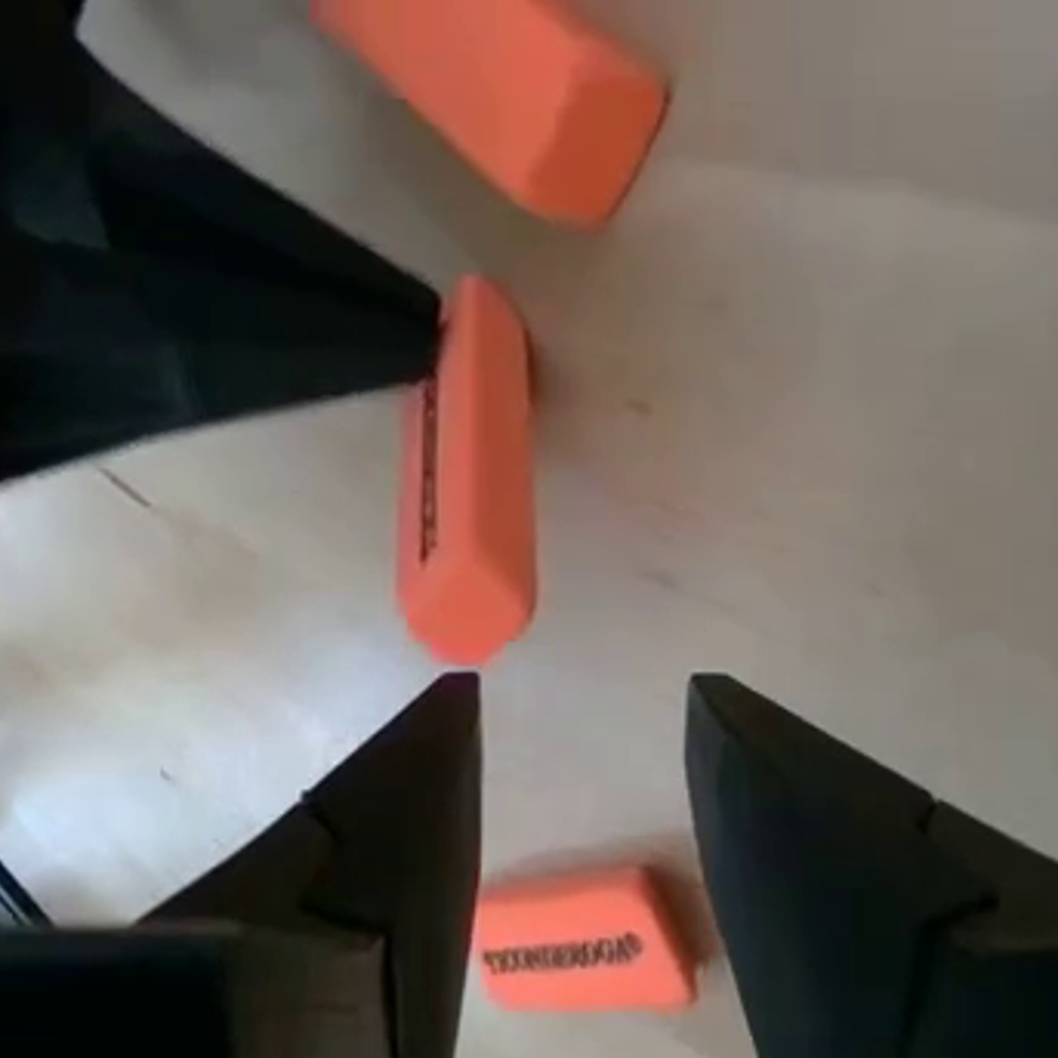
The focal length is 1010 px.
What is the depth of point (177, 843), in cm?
30.0
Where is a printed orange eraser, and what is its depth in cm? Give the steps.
Position in the image: (578, 942)
Endpoints: (583, 875), (587, 1008)
Apparent size = √((587 − 583)² + (1008 − 875)²) = 133 px
Physical size ≈ 2.4 cm
Depth = focal length × physical size / apparent size = 1010 × 2.4 / 133 = 18.2 cm
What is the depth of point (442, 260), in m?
0.160
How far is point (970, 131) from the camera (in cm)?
10.5
